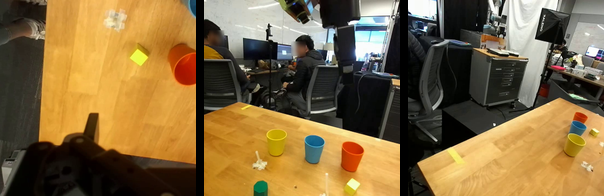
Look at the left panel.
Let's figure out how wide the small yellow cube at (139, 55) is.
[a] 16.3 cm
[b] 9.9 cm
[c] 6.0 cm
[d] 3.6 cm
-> d
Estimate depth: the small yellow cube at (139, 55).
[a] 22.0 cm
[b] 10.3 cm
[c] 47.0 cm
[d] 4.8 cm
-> c
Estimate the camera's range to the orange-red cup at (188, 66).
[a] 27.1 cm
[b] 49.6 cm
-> b
